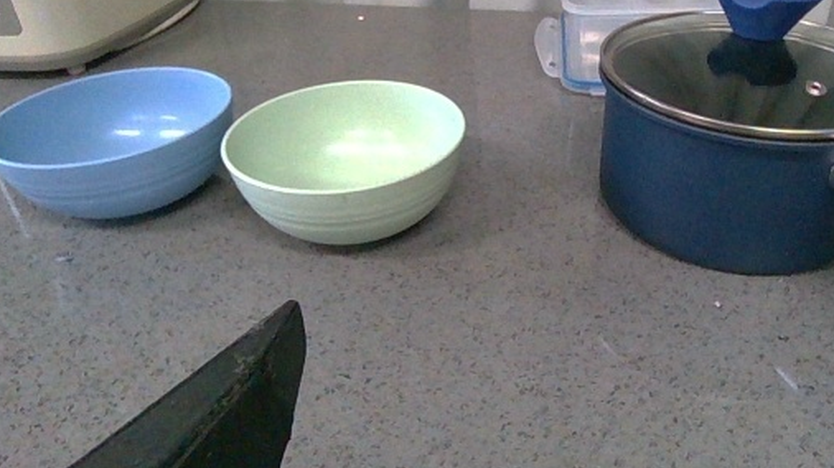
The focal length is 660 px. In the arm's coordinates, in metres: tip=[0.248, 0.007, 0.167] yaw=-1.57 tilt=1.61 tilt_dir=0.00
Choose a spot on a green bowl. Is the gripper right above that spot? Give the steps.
Green bowl: at (340, 163)
Going straight down, the gripper lands: below the image
Error right in the image ≈ -0.118 m
Error up in the image ≈ 0.291 m
Image right, in the arm's axes = (cos(yaw), sin(yaw)) = (cos(-1.57), sin(-1.57)) = (0.001, -1.000)
Image up, in the arm's axes = (-sin(yaw), cos(yaw)) = (1.000, 0.001)
Move = error right × image right + error up × image up = -0.118 × (0.001, -1.000) + 0.291 × (1.000, 0.001) = (0.291, 0.118) m
New position = tip + move = (0.248, 0.007) + (0.291, 0.118) = (0.539, 0.125) m
Length of the move = √(0.291² + 0.118²) = 0.314 m
Lined up (within 0.02 m)? 0.314 ≥ 0.02, so no
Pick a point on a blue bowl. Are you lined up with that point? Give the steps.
Blue bowl: at (103, 168)
Going straight down, the gripper lands: below the image
Error right in the image ≈ -0.217 m
Error up in the image ≈ 0.214 m
Image right, in the arm's axes = (cos(yaw), sin(yaw)) = (cos(-1.57), sin(-1.57)) = (0.001, -1.000)
Image up, in the arm's axes = (-sin(yaw), cos(yaw)) = (1.000, 0.001)
Move = error right × image right + error up × image up = -0.217 × (0.001, -1.000) + 0.214 × (1.000, 0.001) = (0.214, 0.217) m
New position = tip + move = (0.248, 0.007) + (0.214, 0.217) = (0.462, 0.224) m
Length of the move = √(0.214² + 0.217²) = 0.305 m
Lined up (within 0.02 m)? 0.305 ≥ 0.02, so no
